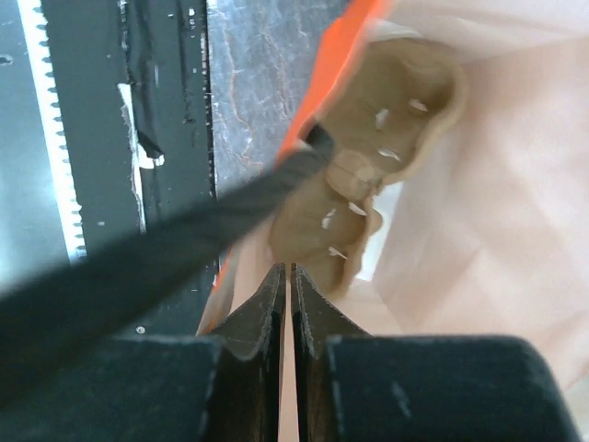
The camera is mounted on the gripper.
3D distance between the surface at [190, 326] and the surface at [47, 240]: 151 mm
point-to-point distance the surface at [68, 114]–the surface at [28, 42]: 54 mm
distance between the surface at [445, 220] and the surface at [389, 215]: 60 mm
